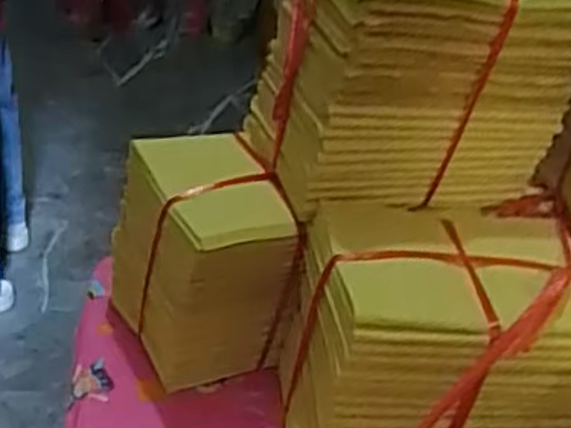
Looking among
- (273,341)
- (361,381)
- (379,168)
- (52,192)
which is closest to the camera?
(361,381)

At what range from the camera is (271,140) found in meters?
0.64

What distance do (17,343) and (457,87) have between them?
1.33 metres

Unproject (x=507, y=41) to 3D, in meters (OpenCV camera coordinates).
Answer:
(0.126, -0.098, 0.571)

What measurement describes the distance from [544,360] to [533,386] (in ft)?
0.06

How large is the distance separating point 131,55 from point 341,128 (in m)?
2.25

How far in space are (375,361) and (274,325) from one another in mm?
142

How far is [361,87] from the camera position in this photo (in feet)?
1.81

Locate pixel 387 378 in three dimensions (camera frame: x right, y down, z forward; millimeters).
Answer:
(58, 95, 526)

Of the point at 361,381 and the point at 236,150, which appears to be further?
the point at 236,150

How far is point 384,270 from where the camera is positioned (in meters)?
0.56

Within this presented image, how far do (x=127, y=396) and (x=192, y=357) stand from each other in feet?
0.20

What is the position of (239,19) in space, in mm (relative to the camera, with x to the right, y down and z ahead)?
(-146, -579, 2803)

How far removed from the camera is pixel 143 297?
2.088ft

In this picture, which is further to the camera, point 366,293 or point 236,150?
point 236,150

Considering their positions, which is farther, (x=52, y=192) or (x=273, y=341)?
(x=52, y=192)

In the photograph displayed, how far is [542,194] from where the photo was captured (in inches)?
26.71

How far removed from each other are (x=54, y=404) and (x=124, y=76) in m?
1.36

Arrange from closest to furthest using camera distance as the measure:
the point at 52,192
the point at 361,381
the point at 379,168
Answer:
the point at 361,381, the point at 379,168, the point at 52,192

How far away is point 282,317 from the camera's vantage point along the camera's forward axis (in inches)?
25.35

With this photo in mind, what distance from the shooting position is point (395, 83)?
561mm

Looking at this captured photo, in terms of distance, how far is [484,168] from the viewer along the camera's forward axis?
619 mm

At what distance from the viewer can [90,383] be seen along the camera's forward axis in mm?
632
